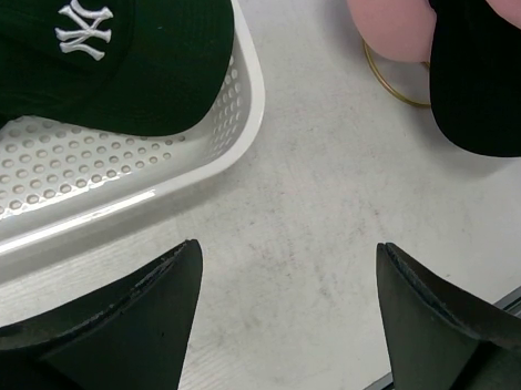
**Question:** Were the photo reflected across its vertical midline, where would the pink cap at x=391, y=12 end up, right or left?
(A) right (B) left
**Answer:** B

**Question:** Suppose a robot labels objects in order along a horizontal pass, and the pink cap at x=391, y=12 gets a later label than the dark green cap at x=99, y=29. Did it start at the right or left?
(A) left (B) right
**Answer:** A

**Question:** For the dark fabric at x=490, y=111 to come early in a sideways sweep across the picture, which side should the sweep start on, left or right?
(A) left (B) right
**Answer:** B

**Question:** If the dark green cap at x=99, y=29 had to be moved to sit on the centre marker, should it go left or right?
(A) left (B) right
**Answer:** B

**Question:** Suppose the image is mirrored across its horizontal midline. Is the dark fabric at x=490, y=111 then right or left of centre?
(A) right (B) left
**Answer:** A

